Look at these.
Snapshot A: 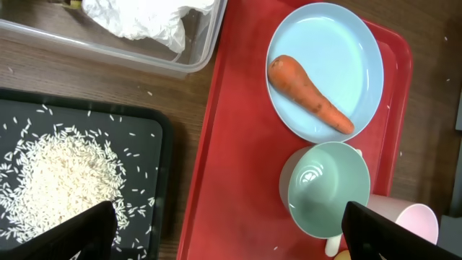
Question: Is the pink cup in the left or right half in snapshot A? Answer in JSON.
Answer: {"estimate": "right"}

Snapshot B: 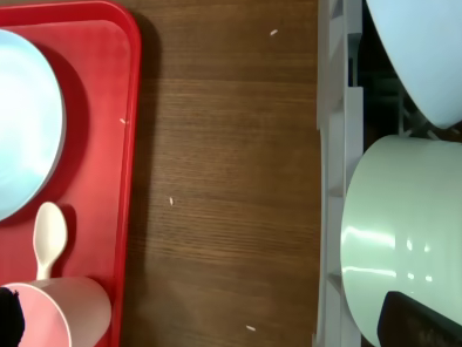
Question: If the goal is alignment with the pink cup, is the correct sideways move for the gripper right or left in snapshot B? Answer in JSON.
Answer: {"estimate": "left"}

